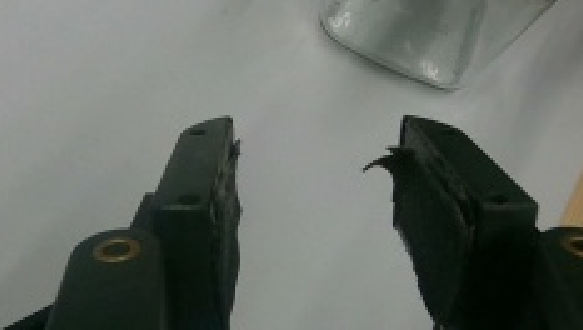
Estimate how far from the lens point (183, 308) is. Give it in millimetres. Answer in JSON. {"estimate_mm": 80}
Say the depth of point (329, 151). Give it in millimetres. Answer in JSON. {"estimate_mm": 217}
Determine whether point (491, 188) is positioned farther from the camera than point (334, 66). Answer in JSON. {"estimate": false}
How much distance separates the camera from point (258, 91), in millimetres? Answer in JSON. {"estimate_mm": 219}
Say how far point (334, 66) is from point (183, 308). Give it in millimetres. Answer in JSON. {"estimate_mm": 169}
